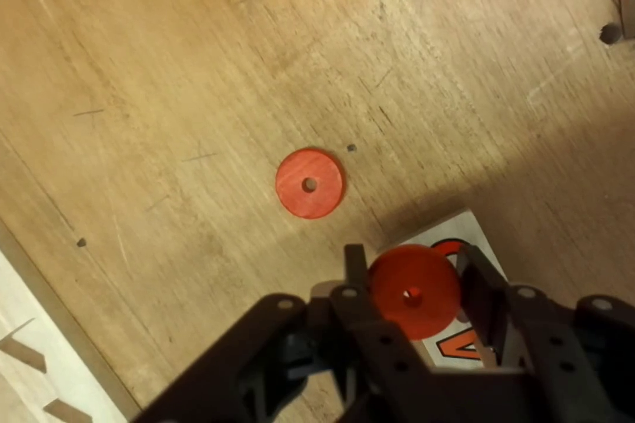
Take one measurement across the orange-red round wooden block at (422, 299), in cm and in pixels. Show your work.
Real size ≈ 3.6 cm
Endpoints: (392, 248), (441, 331)
Size in the image = √((441 - 392)² + (331 - 248)²) = 96 px
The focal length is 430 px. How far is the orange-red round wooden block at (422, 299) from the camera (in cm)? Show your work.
Distance from the camera = focal length × real size / size in the image = 430 × 3.6 / 96 = 16.1 cm
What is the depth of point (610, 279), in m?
0.22
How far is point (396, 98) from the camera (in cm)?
22.0
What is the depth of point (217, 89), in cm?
23.1
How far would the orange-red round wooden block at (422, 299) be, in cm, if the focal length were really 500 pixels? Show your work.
Distance from the camera = focal length × real size / size in the image = 500 × 3.6 / 96 = 18.8 cm
